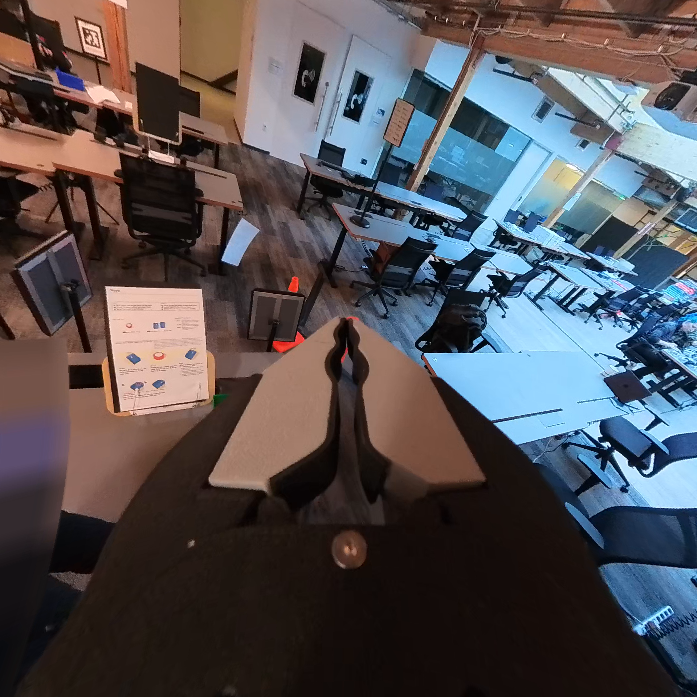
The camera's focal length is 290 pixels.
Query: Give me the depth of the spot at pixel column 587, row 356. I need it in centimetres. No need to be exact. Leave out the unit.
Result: 324
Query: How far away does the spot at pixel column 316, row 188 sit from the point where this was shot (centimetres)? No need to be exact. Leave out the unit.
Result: 497
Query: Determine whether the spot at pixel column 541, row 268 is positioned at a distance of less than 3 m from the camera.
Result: no
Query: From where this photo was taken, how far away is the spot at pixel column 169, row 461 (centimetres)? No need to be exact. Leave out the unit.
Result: 7
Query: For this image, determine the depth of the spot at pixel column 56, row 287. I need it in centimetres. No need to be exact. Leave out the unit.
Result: 105
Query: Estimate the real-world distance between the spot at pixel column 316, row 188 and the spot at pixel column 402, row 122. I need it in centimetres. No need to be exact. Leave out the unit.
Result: 257
